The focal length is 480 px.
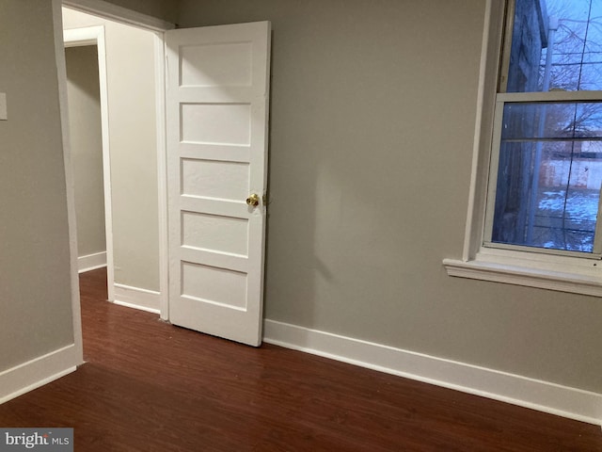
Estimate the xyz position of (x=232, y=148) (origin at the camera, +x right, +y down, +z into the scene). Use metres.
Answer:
(-0.41, -0.47, 2.88)

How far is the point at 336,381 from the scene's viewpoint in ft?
8.59

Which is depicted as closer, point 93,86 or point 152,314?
point 152,314

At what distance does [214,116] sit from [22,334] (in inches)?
62.2

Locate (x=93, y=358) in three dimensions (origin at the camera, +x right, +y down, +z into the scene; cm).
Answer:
(-122, 78, 279)

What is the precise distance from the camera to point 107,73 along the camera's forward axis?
3439mm

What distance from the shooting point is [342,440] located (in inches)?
83.7

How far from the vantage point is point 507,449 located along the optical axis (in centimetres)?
210

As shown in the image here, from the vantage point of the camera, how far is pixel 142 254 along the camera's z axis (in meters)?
3.56

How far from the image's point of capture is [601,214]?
2275 millimetres

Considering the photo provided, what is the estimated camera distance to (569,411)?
92.7 inches

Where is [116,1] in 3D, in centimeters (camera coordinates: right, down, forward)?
(-103, -124, 264)

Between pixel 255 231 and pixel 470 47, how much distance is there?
1.54m

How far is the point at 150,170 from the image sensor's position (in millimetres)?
3406

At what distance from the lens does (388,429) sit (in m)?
2.21

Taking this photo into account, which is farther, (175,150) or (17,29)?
(175,150)

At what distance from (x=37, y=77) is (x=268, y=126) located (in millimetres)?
1216

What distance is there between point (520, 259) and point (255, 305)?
1541 mm

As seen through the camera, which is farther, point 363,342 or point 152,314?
point 152,314

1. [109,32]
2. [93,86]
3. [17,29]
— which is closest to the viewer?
[17,29]

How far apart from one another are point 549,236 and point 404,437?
4.04 feet

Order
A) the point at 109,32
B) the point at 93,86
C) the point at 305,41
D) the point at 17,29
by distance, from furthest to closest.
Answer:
the point at 93,86 > the point at 109,32 > the point at 305,41 > the point at 17,29

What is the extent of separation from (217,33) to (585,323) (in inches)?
98.8
